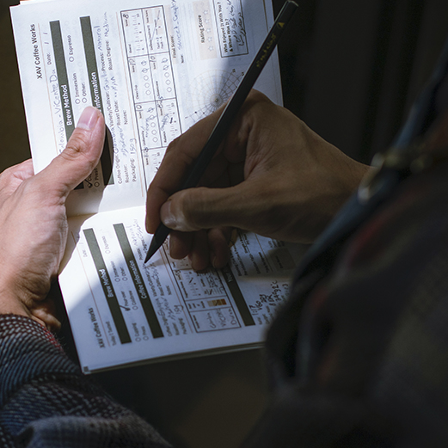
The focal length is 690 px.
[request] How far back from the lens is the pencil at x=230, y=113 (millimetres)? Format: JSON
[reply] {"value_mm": 388}
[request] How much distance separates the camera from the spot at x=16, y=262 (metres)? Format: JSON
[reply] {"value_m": 0.389}
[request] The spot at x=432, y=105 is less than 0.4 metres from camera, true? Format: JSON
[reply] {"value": true}
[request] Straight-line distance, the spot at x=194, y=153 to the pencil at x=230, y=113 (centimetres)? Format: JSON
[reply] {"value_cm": 3.1}
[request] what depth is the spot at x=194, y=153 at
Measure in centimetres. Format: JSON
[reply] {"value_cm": 39.8}
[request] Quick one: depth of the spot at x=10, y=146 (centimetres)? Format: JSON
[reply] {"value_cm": 48.7}
